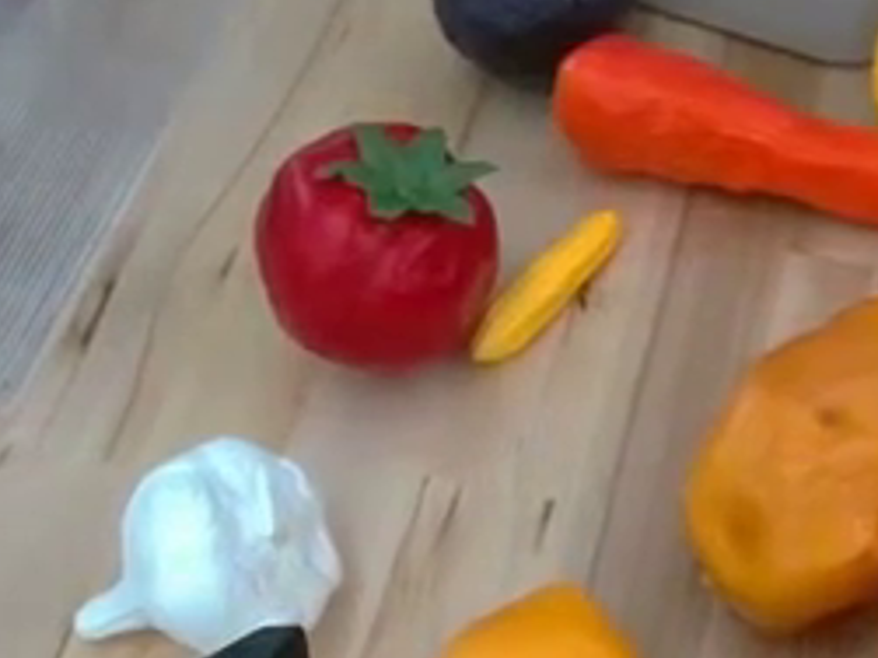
- The red fruit at (379, 225): how wide?
- About 6.4 centimeters across.
- how wide is the white garlic, more than 10 centimeters? (Y/N)
- N.
